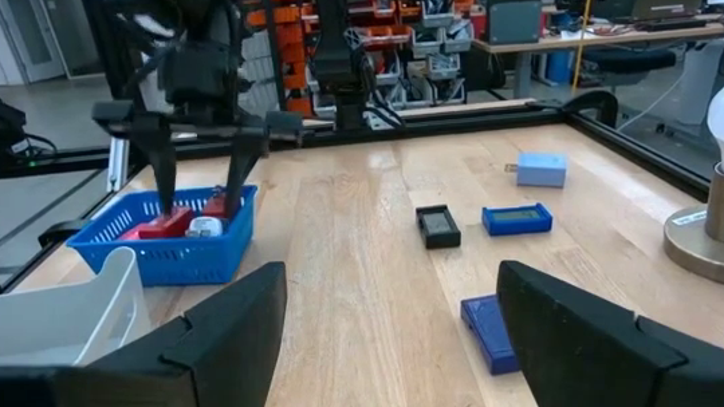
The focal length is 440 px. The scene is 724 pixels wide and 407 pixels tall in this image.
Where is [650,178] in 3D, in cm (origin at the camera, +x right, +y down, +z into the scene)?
(34.5, -3.0, 52.3)

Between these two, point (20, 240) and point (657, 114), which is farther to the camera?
point (657, 114)

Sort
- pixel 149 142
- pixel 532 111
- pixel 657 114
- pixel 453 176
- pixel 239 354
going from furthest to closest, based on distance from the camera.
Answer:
pixel 657 114 → pixel 532 111 → pixel 453 176 → pixel 149 142 → pixel 239 354

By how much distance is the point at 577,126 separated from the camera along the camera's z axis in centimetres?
70.7

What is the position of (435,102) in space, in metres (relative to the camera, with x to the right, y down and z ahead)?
(0.389, -0.541, 2.325)

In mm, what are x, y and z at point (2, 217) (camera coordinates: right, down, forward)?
(-2260, 89, 2628)

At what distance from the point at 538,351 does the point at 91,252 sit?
405mm

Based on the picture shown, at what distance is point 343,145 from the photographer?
0.729 meters

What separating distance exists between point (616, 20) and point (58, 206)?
3.599m

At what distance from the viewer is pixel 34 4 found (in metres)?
4.729

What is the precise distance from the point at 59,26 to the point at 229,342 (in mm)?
6305

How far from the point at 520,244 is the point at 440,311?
0.414ft

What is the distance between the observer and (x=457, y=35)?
84.28 inches

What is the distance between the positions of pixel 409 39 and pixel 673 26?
1.369 meters

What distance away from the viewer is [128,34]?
63.1 centimetres

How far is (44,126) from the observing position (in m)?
3.651

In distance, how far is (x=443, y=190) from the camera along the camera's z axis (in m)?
0.539

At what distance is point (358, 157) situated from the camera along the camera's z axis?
0.670m

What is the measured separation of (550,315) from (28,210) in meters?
3.377

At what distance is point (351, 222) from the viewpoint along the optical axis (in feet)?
1.587

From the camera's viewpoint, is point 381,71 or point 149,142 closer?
point 149,142

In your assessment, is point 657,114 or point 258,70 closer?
point 258,70

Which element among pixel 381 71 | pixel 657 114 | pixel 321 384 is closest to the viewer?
pixel 321 384
